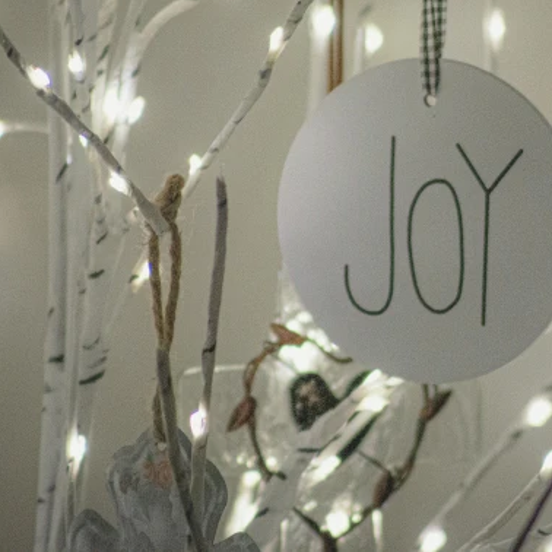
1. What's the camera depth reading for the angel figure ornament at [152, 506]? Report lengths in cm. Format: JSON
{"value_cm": 45.4}
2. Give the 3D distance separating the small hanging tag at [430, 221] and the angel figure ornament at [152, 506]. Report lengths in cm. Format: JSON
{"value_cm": 12.5}
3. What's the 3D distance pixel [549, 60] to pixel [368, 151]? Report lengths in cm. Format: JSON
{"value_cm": 18.1}
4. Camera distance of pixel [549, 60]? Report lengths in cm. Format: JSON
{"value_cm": 59.9}
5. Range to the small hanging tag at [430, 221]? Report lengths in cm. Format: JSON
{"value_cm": 43.2}
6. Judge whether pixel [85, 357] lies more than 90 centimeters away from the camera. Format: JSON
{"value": false}
